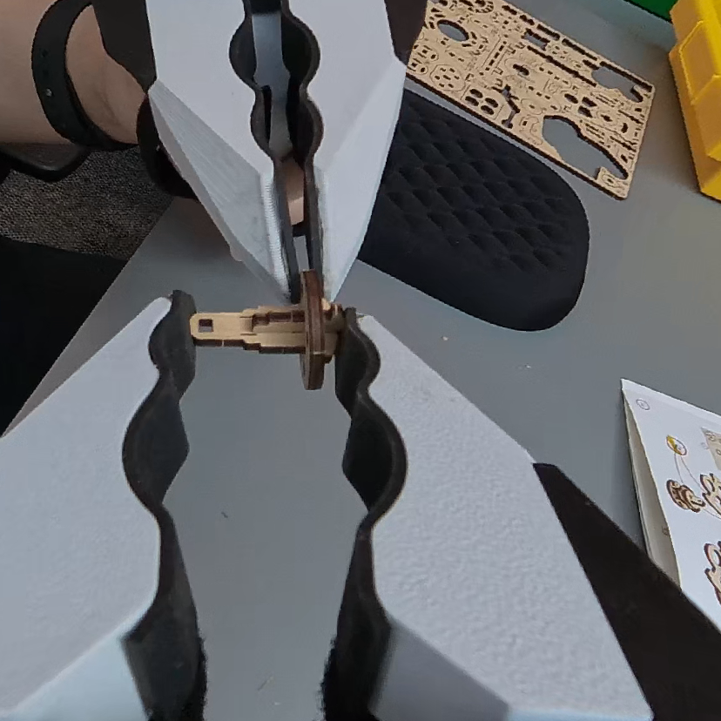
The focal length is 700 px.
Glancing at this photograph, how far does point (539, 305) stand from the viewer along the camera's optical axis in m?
0.340

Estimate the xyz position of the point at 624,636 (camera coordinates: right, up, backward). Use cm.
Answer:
(2.5, -2.8, -7.3)

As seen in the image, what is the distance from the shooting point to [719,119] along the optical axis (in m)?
0.467

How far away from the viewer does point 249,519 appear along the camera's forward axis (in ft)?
0.776

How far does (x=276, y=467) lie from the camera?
25.2cm

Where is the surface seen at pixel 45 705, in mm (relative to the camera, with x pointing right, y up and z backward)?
(-29, -32, -60)

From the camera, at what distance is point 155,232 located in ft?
0.964

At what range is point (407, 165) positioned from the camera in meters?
0.355

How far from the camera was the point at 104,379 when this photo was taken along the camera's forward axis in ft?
0.345

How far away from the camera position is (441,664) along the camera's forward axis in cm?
6.8

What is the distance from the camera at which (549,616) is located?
7.5cm
